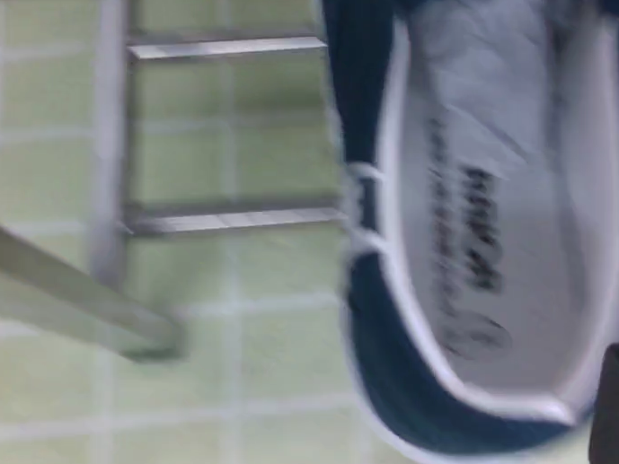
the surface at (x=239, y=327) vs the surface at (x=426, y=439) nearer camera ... The surface at (x=426, y=439).
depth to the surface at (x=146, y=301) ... 31.9 cm.
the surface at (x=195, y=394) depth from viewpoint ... 30.9 cm.
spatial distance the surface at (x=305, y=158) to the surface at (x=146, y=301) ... 8.4 cm.
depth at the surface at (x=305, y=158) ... 32.8 cm.
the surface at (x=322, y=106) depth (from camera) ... 33.3 cm.
